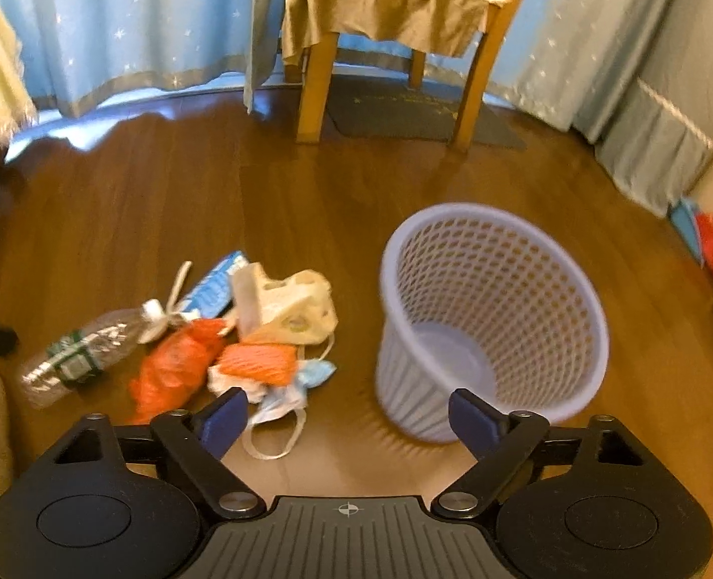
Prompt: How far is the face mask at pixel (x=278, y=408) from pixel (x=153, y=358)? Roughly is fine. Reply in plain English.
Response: The Euclidean distance from the face mask at pixel (x=278, y=408) to pixel (x=153, y=358) measures 16 cm.

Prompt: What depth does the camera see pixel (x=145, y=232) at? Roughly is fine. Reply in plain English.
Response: Pixel (x=145, y=232) is at a depth of 55 cm.

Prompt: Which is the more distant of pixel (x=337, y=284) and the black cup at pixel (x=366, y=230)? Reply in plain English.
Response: I'd need a view that shows the black cup, and this one doesn't.

